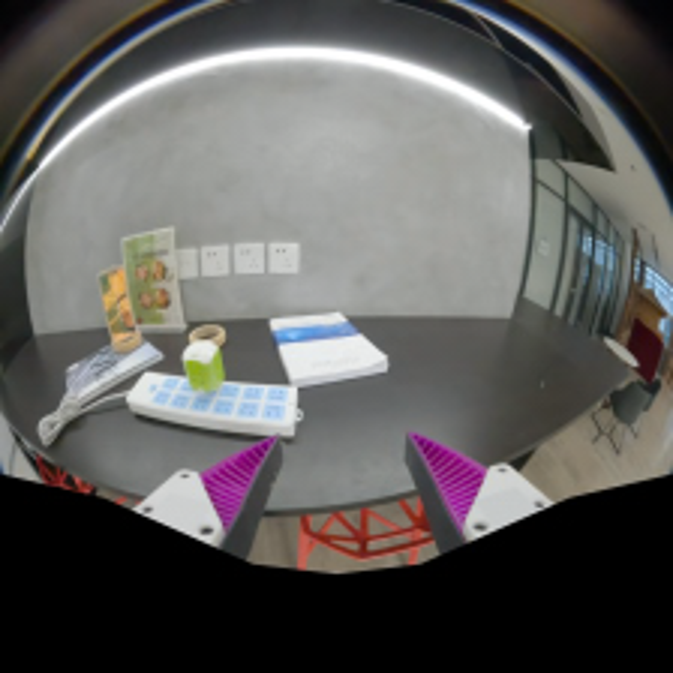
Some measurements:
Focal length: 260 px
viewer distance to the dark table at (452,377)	22.1 inches
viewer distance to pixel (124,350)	20.8 inches
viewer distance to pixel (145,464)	11.1 inches
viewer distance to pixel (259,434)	15.0 inches
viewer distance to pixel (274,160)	23.5 inches
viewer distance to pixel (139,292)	24.5 inches
